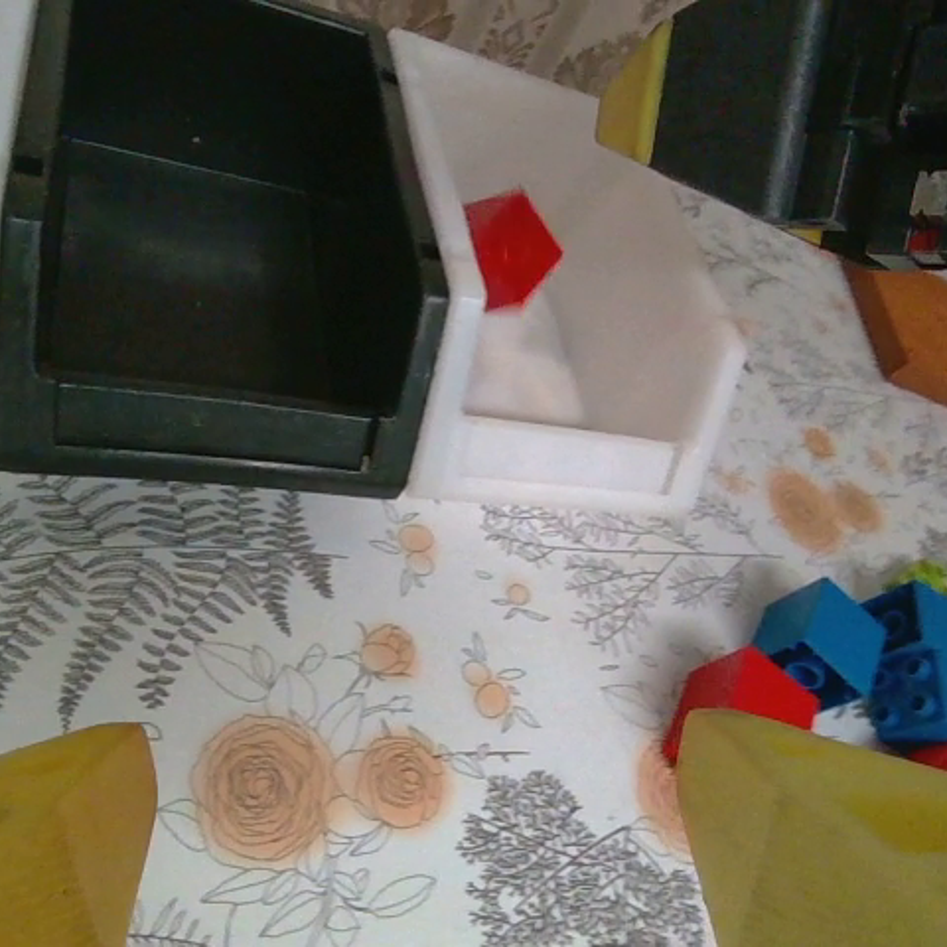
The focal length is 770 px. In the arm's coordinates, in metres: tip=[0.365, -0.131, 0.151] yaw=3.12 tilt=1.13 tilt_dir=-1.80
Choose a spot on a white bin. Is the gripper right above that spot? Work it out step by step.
White bin: pixel (584, 399)
Where the gripper would land: (207, 899)
Offset right in the image ≈ 0.138 m
Offset up in the image ≈ 0.204 m
Image right, in the arm's axes = (cos(yaw), sin(yaw)) = (cos(3.12), sin(3.12)) = (-1.000, 0.022)
Image up, in the arm's axes = (-sin(yaw), cos(yaw)) = (-0.022, -1.000)
Move = offset right · image right + offset up · image up = 0.138 · (-1.000, 0.022) + 0.204 · (-0.022, -1.000) = (-0.142, -0.201) m
Goal = tip + move = (0.365, -0.131) + (-0.142, -0.201) = (0.223, -0.332) m
Length of the move = √((-0.142)² + (-0.201)²) = 0.246 m
Lined up (within 0.02 m)? 0.246 ≥ 0.02, so no
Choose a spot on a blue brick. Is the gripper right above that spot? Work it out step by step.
Blue brick: pixel (813, 630)
Where the gripper would land: (207, 899)
Offset right in the image ≈ 0.205 m
Offset up in the image ≈ 0.093 m
Image right, in the arm's axes = (cos(yaw), sin(yaw)) = (cos(3.12), sin(3.12)) = (-1.000, 0.022)
Image up, in the arm's axes = (-sin(yaw), cos(yaw)) = (-0.022, -1.000)
Move = offset right · image right + offset up · image up = 0.205 · (-1.000, 0.022) + 0.093 · (-0.022, -1.000) = (-0.207, -0.088) m
Goal = tip + move = (0.365, -0.131) + (-0.207, -0.088) = (0.158, -0.219) m
Length of the move = √((-0.207)² + (-0.088)²) = 0.225 m
Lined up (within 0.02 m)? 0.225 ≥ 0.02, so no
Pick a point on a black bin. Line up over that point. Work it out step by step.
Black bin: pixel (221, 310)
Where the gripper would land: (207, 899)
Offset right in the image ≈ -0.025 m
Offset up in the image ≈ 0.194 m
Image right, in the arm's axes = (cos(yaw), sin(yaw)) = (cos(3.12), sin(3.12)) = (-1.000, 0.022)
Image up, in the arm's axes = (-sin(yaw), cos(yaw)) = (-0.022, -1.000)
Move = offset right · image right + offset up · image up = -0.025 · (-1.000, 0.022) + 0.194 · (-0.022, -1.000) = (0.021, -0.195) m
Goal = tip + move = (0.365, -0.131) + (0.021, -0.195) = (0.386, -0.326) m
Length of the move = √(0.021² + (-0.195)²) = 0.196 m
Lined up to begin with (within 0.02 m)? 0.196 ≥ 0.02, so no
